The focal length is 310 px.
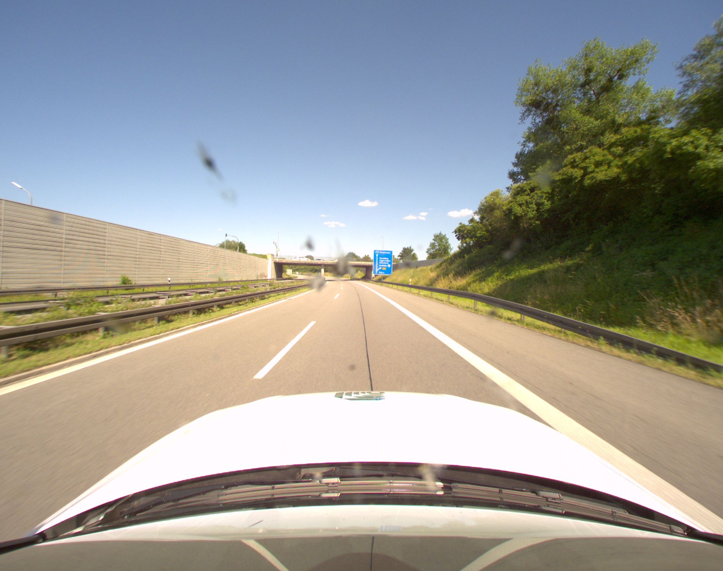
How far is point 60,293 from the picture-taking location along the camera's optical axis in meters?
19.1

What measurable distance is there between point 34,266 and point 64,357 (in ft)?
75.4

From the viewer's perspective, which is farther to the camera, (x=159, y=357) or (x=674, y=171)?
(x=674, y=171)

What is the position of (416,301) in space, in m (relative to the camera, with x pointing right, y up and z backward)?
(3.17, -0.92, -17.92)

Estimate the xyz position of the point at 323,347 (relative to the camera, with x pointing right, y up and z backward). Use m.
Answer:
(-0.85, -1.33, -6.71)

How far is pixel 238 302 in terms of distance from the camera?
16738mm

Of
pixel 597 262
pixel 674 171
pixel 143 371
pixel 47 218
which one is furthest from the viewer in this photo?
pixel 47 218

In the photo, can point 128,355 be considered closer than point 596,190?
Yes

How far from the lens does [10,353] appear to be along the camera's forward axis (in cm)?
539

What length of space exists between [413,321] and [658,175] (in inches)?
386

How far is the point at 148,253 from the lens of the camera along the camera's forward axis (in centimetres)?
3258

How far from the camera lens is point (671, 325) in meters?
8.52

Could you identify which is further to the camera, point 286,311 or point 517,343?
point 286,311

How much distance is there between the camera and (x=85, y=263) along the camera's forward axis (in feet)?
81.3

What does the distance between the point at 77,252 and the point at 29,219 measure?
4.23 metres

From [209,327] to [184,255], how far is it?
35.6 meters

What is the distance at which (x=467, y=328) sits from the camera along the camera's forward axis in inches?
347

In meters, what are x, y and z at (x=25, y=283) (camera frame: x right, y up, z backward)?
(-22.79, 0.11, -20.32)

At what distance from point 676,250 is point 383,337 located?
11.4 meters

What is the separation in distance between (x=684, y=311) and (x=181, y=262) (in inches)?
1758

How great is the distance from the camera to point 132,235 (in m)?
30.1

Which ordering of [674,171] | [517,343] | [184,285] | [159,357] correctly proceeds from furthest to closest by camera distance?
[184,285] → [674,171] → [517,343] → [159,357]

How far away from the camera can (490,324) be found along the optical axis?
949 centimetres
